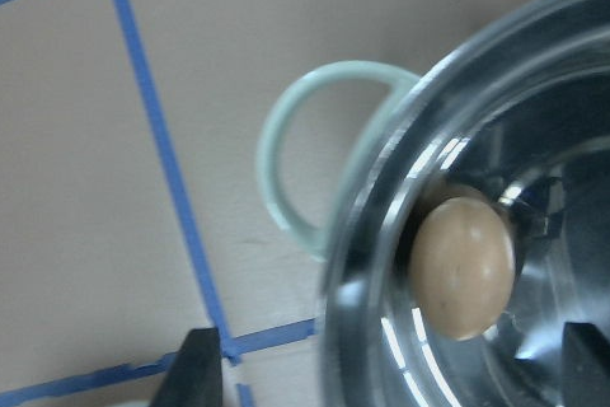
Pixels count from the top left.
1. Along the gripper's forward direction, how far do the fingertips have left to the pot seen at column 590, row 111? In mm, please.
Still 90 mm.
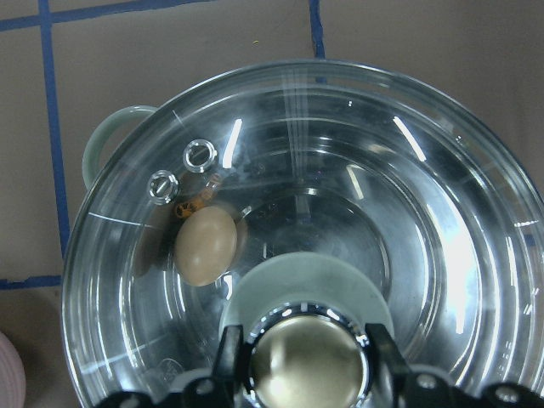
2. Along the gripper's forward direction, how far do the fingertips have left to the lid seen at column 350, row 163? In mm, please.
Still 104 mm.
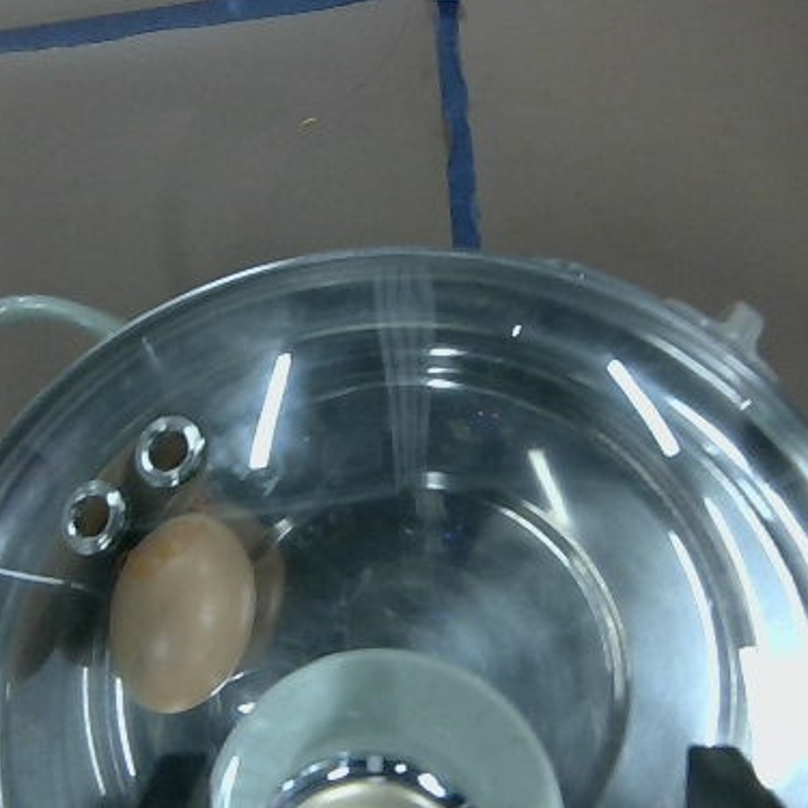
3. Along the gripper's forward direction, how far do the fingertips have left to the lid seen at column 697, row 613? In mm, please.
Still 128 mm.
